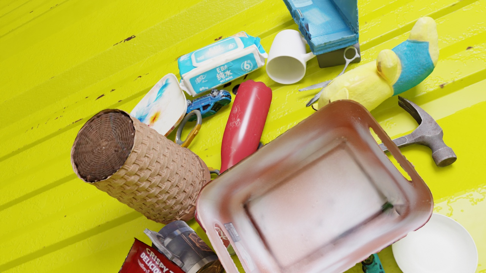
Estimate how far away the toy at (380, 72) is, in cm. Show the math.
Endpoints: (314, 108), (435, 22)
Physical size ≈ 25.3 cm
Size in the image = √((435 − 314)² + (108 − 22)²) = 148 px
Focal length ≈ 350 px
Depth = focal length × physical size ÷ size in the image = 350 × 25.3 ÷ 148 = 59.8 cm
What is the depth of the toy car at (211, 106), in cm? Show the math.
Endpoints: (186, 112), (230, 94)
Physical size ≈ 10.6 cm
Size in the image = √((230 − 186)² + (112 − 94)²) = 48 px
Depth = focal length × physical size ÷ size in the image = 350 × 10.6 ÷ 48 = 77.3 cm
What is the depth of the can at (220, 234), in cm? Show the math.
Endpoints: (194, 215), (235, 251)
Physical size ≈ 9.6 cm
Size in the image = √((235 − 194)² + (251 − 215)²) = 55 px
Depth = focal length × physical size ÷ size in the image = 350 × 9.6 ÷ 55 = 61.1 cm
